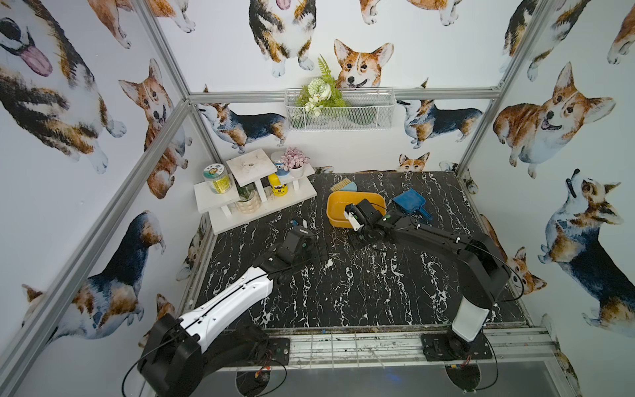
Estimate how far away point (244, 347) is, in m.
0.60
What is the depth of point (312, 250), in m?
0.74
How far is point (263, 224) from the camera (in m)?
1.06
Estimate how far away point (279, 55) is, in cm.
85.0
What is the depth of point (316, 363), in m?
0.74
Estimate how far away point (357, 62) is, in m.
0.88
